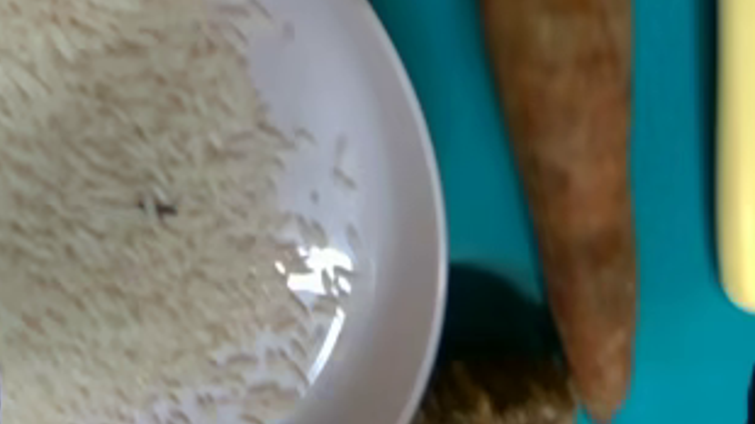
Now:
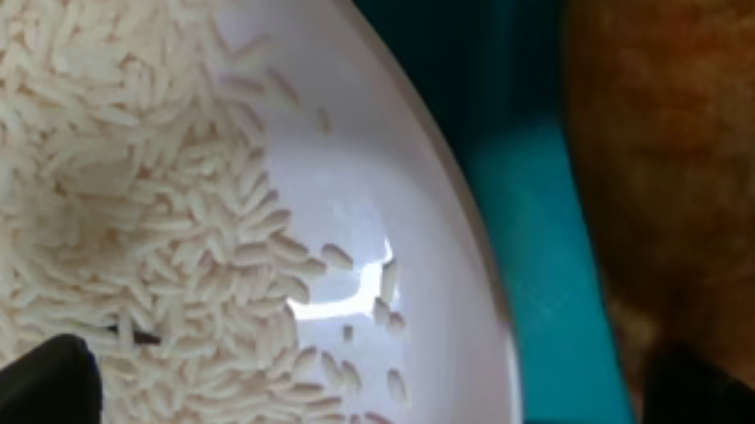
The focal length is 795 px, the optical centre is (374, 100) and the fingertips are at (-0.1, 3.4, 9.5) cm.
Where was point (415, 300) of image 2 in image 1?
[363, 158]
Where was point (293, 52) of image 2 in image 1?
out of view
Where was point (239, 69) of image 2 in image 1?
out of view
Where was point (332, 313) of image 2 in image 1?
[302, 182]
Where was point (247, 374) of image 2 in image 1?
[240, 238]
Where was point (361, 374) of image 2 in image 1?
[326, 231]
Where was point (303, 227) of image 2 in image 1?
[279, 117]
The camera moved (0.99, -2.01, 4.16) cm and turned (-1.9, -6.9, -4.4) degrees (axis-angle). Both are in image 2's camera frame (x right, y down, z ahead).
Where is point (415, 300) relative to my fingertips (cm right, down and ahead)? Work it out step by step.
In image 1: (363, 158)
Lens distortion: small
Corrected for the turn = (363, 158) rotated by (1.9, 6.9, 4.4) degrees = (455, 134)
Disparity in y = 134 - 300 = -166 px
Pixels from centre = 134 - 100 = 34 px
Depth = (focal length · move down - pixels from centre · move ahead) / disparity = (795 · (-2.01) - 34 · 4.16) / (-166) = (-1597.95 - 141.44) / (-166) = -1739.39 / (-166) = 10.5 cm
Right of the camera = (x - centre x) · depth / focal length = (415 - 374) · 10.5 / 795 = 0.5 cm
Down from the camera = (y - centre y) · depth / focal length = (300 - 100) · 10.5 / 795 = 2.6 cm
From the fingertips = (right, down, depth) - fingertips = (0.5, 2.6, 10.5) - (-0.1, 3.4, 9.5) = (0.6, -0.8, 1.0) cm
Between the fingers? maybe
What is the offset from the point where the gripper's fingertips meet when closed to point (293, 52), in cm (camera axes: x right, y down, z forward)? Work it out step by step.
In image 1: out of view, so can't triangulate
Estimated depth ≈ 9.7 cm
Right of the camera = (x - centre x) · depth / focal length = (293 - 374) · 9.7 / 795 = -1.0 cm
Down from the camera = (y - centre y) · depth / focal length = (52 - 100) · 9.7 / 795 = -0.6 cm
From the fingertips = (right, down, depth) - fingertips = (-1.0, -0.6, 9.7) - (-0.1, 3.4, 9.5) = (-0.9, -4.0, 0.2) cm
Between the fingers? no
